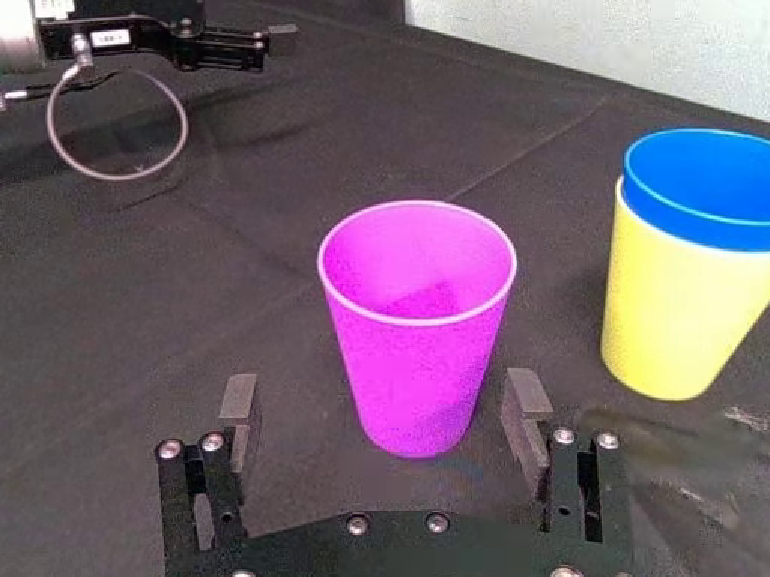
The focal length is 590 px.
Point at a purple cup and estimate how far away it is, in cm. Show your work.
Pixel: (417, 274)
Opposite edges: (365, 431), (436, 201)
Size in pixels = sqrt((436 - 365)**2 + (431 - 201)**2) = 241 px
True size ~ 9.2 cm
Depth = focal length * true size / size in pixels = 590 * 9.2 / 241 = 22.5 cm
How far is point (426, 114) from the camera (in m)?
0.466
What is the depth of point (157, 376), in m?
0.266
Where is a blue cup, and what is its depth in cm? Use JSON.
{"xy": [721, 190], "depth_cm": 22.9}
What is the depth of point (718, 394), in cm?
24.0
